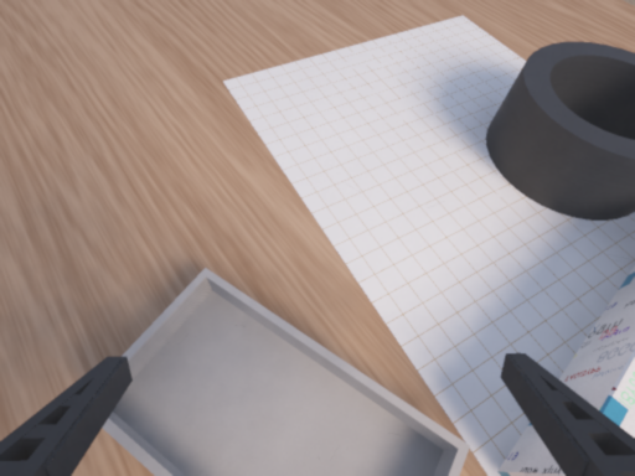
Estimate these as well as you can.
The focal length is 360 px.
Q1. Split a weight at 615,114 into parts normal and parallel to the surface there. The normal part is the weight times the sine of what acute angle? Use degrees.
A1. around 0°

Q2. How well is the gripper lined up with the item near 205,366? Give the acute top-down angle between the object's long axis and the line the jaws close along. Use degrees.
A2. around 34°

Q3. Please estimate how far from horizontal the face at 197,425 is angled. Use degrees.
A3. around 0°

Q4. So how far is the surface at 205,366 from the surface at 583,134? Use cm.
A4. around 21.4 cm

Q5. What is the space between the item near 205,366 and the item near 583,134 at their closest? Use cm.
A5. around 15.1 cm

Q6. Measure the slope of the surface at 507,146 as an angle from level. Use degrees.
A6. around 90°

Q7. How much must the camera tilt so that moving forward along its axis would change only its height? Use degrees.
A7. around 32°

